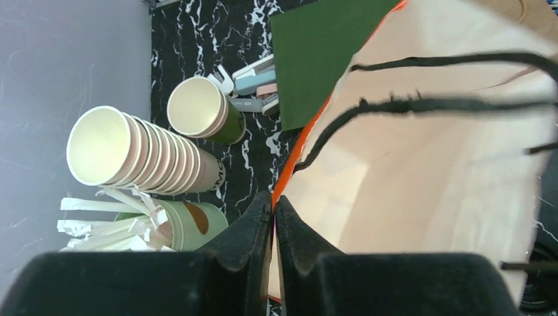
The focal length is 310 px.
From where the camera sits, does the spot at (135, 280) lie nearer than the spot at (239, 150)? Yes
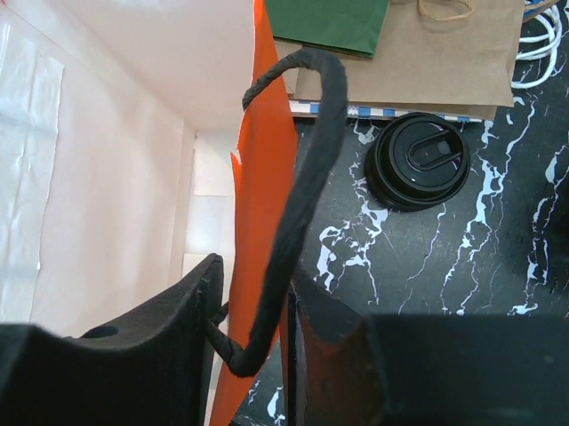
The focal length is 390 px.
From where the camera sits, does the spot at (302, 367) lie nearer than the spot at (344, 254)? Yes
